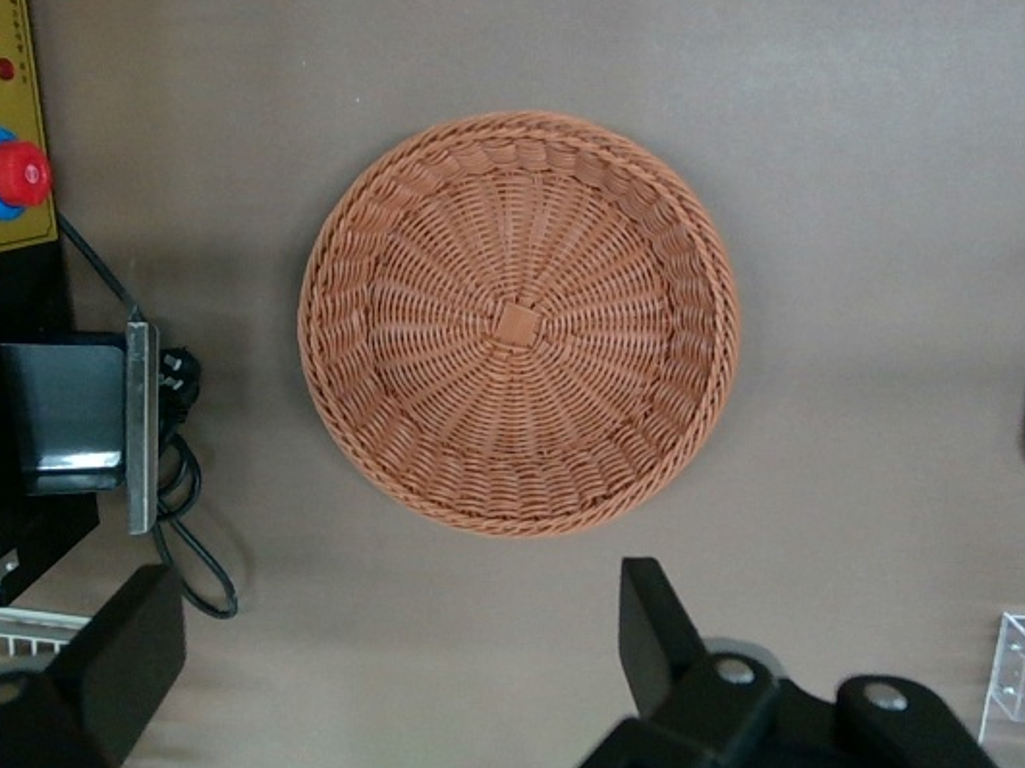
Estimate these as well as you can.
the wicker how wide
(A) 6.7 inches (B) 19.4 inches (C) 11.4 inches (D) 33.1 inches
C

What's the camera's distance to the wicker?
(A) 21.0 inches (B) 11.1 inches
A

